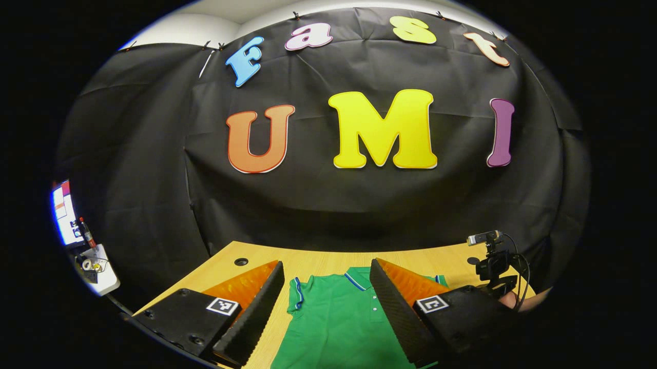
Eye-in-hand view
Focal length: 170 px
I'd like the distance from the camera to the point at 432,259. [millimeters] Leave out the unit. 439
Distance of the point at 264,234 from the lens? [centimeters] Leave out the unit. 59.5
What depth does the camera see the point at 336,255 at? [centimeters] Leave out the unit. 49.9
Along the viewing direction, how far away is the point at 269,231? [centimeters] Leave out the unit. 58.7
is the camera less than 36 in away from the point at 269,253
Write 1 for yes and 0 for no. 1
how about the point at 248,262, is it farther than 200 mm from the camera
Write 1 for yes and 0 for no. 1
